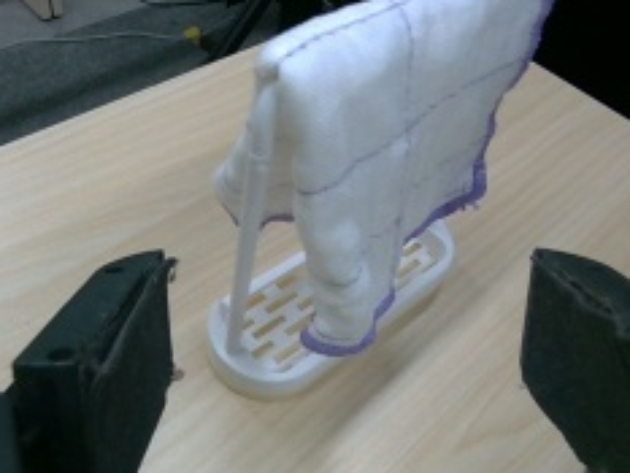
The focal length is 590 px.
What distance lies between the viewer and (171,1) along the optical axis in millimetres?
1696

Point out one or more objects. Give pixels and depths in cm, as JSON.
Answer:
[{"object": "white slotted plastic rack", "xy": [271, 328], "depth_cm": 32.3}, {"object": "white woven cloth", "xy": [398, 112], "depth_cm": 20.0}]

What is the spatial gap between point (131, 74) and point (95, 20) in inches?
10.16

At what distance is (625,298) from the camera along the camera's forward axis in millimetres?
80

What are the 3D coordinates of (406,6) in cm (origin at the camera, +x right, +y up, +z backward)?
(2.9, 7.3, -18.9)

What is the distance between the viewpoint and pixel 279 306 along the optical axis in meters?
0.333

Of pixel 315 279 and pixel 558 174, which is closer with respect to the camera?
pixel 315 279

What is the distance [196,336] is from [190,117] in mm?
189

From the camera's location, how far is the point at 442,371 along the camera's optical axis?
0.336m

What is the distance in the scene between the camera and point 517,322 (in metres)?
0.365

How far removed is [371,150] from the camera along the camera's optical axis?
0.649 feet

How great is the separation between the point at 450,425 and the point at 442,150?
0.505 feet

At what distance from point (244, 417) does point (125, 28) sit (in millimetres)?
1514

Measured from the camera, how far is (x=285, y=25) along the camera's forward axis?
1.527m

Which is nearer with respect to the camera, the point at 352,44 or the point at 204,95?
the point at 352,44

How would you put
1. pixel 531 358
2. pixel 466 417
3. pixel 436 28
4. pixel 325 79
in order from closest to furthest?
pixel 531 358
pixel 325 79
pixel 436 28
pixel 466 417

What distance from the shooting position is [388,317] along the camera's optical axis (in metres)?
0.336

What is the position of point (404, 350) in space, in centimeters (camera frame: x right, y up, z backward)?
(5.2, -6.6, -34.0)
